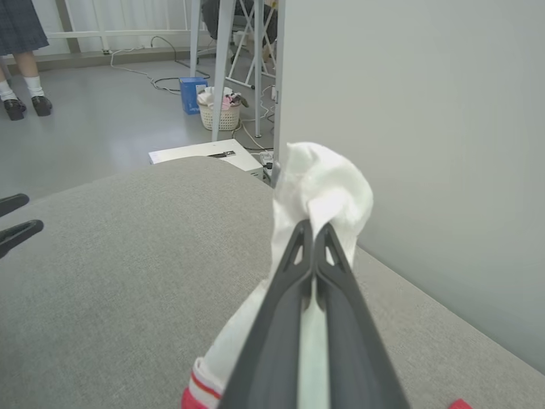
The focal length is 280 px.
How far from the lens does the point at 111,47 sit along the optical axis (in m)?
2.663

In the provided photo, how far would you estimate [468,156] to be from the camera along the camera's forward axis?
41.1 cm

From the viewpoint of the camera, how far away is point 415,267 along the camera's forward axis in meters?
0.574

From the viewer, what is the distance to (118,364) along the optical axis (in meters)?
0.291

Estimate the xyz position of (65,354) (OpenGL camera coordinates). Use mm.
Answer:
(-212, -155, -303)

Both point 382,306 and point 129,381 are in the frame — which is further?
point 382,306

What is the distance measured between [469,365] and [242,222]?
0.357 m

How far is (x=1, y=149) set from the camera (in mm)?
1432

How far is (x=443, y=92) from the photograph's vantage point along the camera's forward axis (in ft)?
1.340

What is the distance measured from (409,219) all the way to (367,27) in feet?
1.222

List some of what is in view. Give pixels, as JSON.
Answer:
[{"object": "laundry basket", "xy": [219, 113]}, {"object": "white cloth", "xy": [318, 187]}]

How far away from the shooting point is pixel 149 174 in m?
0.586

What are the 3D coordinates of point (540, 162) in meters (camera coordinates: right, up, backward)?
(0.366, 0.057, -0.335)

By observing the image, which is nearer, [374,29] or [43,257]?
[43,257]

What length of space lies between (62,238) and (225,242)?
23.6 centimetres

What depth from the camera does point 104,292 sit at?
35.8cm

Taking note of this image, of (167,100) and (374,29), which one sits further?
(167,100)

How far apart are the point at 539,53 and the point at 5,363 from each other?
0.698 meters
